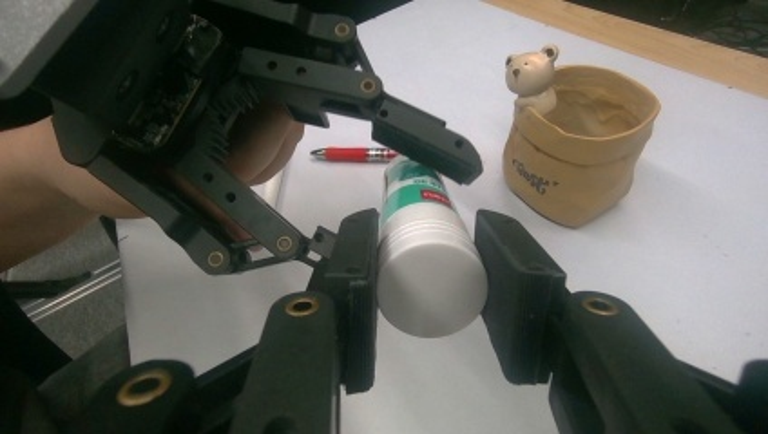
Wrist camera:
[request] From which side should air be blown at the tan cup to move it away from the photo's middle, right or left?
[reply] left
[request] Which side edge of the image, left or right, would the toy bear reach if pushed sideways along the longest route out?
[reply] left
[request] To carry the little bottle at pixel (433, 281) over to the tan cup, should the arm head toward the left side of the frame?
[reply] no
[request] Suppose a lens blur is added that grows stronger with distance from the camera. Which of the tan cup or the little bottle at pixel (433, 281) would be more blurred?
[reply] the tan cup
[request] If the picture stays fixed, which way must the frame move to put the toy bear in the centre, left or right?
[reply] right
